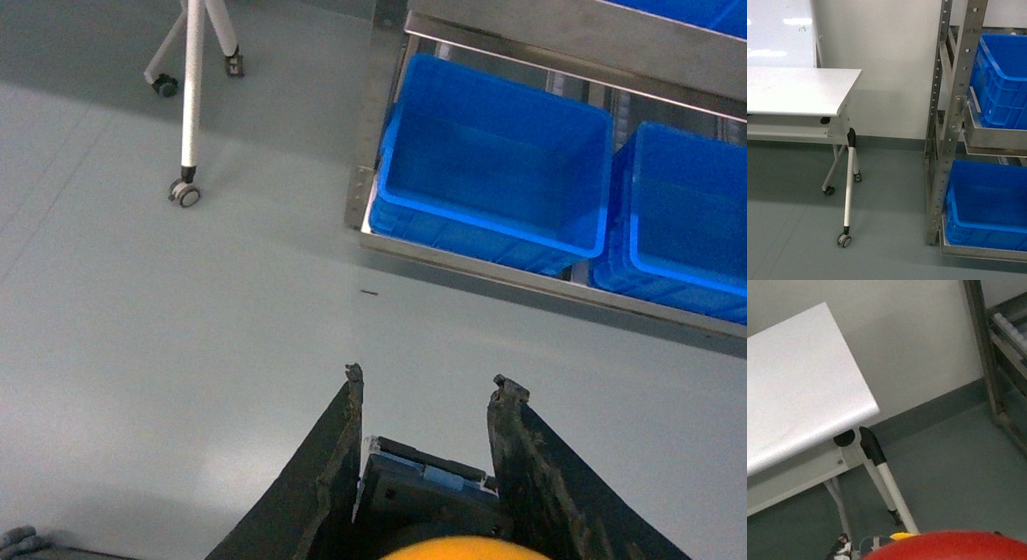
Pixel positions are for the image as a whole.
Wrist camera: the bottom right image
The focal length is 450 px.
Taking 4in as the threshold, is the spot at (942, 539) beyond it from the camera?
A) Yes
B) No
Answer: B
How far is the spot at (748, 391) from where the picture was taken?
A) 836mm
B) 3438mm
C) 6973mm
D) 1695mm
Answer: A
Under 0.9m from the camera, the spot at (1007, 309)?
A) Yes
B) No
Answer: B
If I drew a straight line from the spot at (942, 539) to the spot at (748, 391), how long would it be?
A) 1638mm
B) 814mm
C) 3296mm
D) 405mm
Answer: B
